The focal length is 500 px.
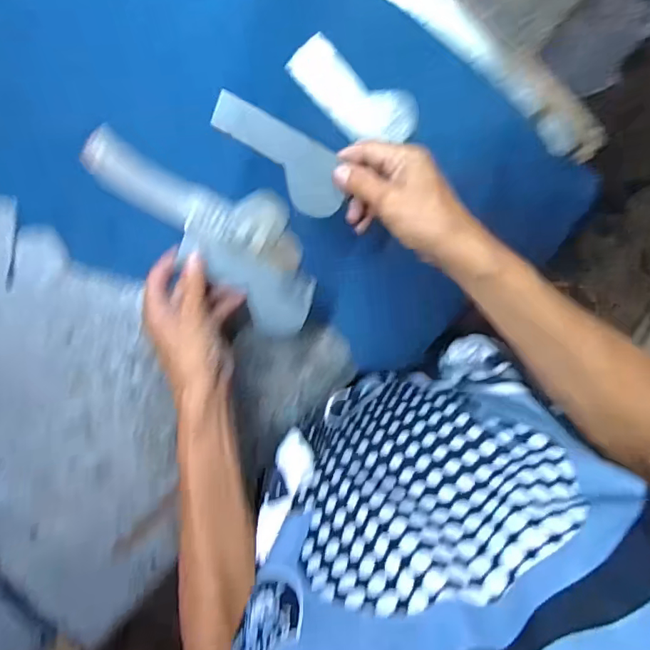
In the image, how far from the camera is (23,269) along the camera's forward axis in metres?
0.516

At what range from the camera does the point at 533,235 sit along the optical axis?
1.709 feet

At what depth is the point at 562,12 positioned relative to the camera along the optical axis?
53.3cm

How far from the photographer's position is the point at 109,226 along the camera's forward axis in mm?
516

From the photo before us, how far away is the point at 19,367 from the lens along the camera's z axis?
20.95 inches

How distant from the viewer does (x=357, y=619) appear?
0.870ft

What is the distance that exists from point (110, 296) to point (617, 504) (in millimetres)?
480

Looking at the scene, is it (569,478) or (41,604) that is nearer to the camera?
(569,478)

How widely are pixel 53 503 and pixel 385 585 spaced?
0.418 metres

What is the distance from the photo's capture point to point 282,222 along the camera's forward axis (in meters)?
0.516

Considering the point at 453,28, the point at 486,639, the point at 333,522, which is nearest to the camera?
the point at 486,639

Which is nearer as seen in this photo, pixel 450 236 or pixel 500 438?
pixel 500 438

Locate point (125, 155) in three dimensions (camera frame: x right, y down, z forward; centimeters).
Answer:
(-20.0, -17.1, 49.8)

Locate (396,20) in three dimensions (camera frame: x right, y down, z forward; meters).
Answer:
(0.071, -0.304, 0.495)

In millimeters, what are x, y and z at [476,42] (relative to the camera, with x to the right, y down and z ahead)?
(151, -282, 496)

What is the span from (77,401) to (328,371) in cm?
27.0

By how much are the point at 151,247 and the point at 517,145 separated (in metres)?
0.391

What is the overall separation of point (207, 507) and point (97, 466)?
0.637 ft

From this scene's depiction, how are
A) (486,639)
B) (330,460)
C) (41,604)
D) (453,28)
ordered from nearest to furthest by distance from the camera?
(486,639), (330,460), (453,28), (41,604)

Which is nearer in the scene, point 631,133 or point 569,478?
point 569,478

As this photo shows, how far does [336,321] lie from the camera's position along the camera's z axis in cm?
52.9

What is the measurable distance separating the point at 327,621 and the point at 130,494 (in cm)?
34.4

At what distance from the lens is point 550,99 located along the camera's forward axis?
49.1 cm
